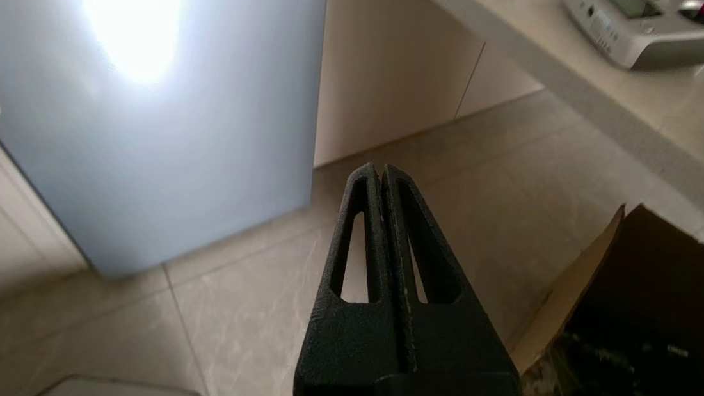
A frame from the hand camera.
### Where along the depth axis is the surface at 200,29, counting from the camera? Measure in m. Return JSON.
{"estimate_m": 0.713}

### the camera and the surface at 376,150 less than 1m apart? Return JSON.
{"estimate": false}

